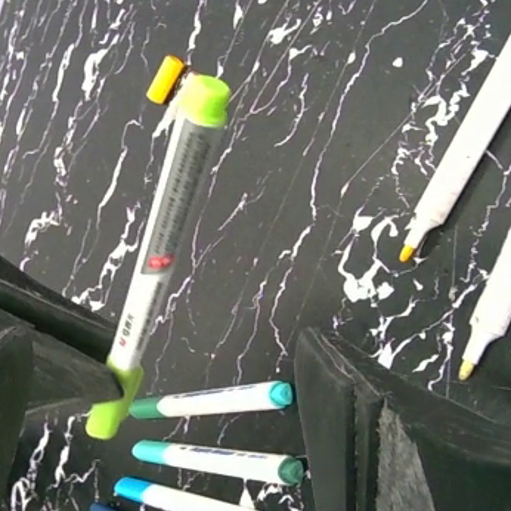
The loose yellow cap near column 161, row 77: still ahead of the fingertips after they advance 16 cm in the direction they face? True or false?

True.

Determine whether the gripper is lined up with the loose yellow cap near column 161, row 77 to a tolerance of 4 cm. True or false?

False.

